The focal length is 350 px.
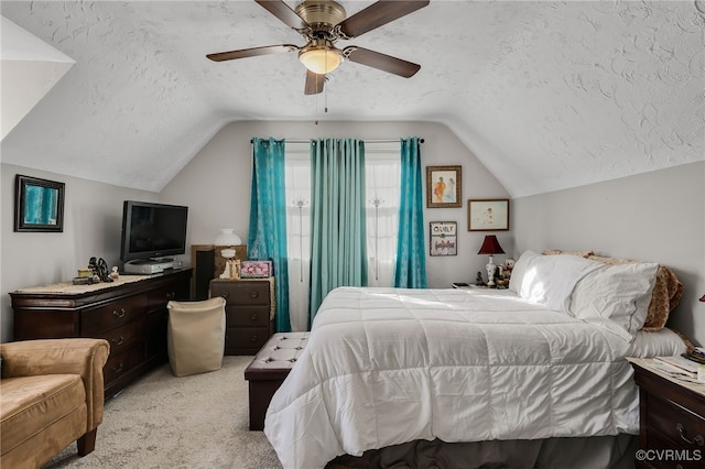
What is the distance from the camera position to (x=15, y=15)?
1.82m

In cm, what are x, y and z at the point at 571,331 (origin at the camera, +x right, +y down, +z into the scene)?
(124, 55, 196)

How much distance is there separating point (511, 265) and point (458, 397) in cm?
244

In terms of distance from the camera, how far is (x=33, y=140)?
7.87 ft

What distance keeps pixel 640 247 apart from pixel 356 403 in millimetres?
2174

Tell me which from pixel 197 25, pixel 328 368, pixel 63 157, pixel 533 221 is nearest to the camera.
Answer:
pixel 328 368

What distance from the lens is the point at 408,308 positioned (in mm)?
2395

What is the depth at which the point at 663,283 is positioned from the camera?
2018 mm

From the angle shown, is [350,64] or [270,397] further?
[350,64]

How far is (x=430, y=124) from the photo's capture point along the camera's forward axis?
4230 millimetres

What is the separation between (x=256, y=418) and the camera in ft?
7.55

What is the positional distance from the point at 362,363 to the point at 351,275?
7.38 ft

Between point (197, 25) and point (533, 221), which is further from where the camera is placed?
point (533, 221)

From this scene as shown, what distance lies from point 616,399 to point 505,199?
2741mm

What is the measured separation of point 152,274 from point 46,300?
100 cm

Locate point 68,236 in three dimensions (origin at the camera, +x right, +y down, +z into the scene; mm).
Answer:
(-2368, 14, 2885)

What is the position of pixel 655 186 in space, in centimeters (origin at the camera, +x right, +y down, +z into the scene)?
(197, -31, 224)

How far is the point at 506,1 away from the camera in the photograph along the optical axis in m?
2.00

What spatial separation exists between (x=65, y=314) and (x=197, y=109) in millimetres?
2223

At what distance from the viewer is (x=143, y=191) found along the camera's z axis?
3928mm

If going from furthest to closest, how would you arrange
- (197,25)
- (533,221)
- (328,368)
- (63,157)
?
(533,221) > (63,157) > (197,25) > (328,368)

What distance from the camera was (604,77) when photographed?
2062mm

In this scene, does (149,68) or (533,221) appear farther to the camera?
(533,221)
